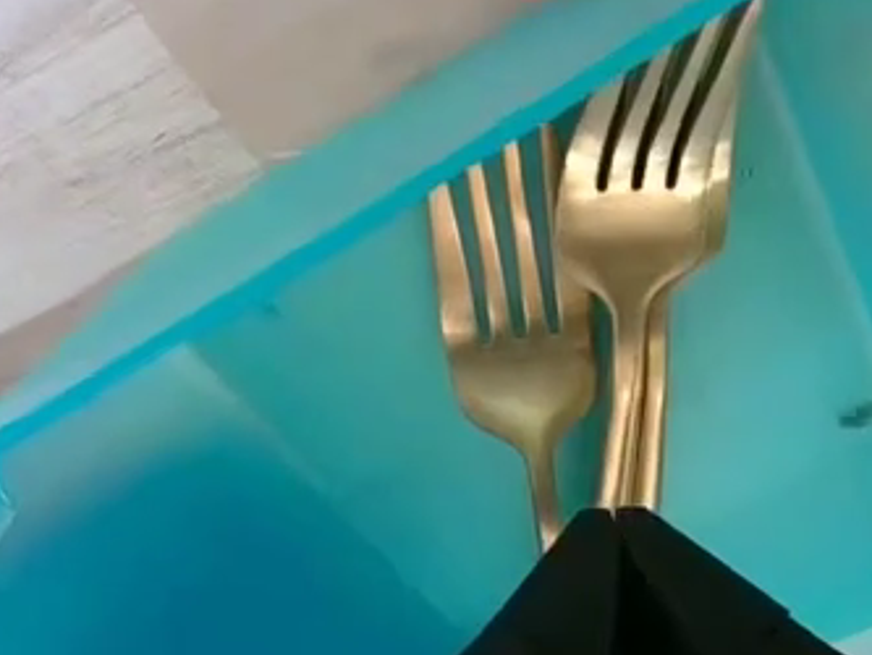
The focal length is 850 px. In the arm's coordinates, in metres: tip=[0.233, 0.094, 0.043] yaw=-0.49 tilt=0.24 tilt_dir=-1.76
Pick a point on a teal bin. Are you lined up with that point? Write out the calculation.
Teal bin: at (216, 530)
Spot straight below the gripper: (568, 359)
Gap right in the image ≈ -0.065 m
Gap up in the image ≈ -0.030 m
Image right, in the arm's axes = (cos(yaw), sin(yaw)) = (cos(-0.49), sin(-0.49)) = (0.882, -0.471)
Image up, in the arm's axes = (-sin(yaw), cos(yaw)) = (0.471, 0.882)
Move = gap right * image right + gap up * image up = -0.065 * (0.882, -0.471) + (-0.030) * (0.471, 0.882) = (-0.071, 0.004) m
Goal = tip + move = (0.233, 0.094) + (-0.071, 0.004) = (0.162, 0.098) m
Distance to move = sqrt((-0.071)^2 + 0.004^2) = 0.071 m
Lined up (within 0.02 m)? 0.071 >= 0.02, so no
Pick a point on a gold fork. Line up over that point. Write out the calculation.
Gold fork: at (525, 362)
Spot straight below the gripper: (568, 359)
Gap right in the image ≈ -0.007 m
Gap up in the image ≈ -0.002 m
Image right, in the arm's axes = (cos(yaw), sin(yaw)) = (cos(-0.49), sin(-0.49)) = (0.882, -0.471)
Image up, in the arm's axes = (-sin(yaw), cos(yaw)) = (0.471, 0.882)
Move = gap right * image right + gap up * image up = -0.007 * (0.882, -0.471) + (-0.002) * (0.471, 0.882) = (-0.007, 0.002) m
Goal = tip + move = (0.233, 0.094) + (-0.007, 0.002) = (0.226, 0.096) m
Distance to move = sqrt((-0.007)^2 + 0.002^2) = 0.007 m
Lined up to begin with (within 0.02 m)? 0.007 < 0.02, so yes
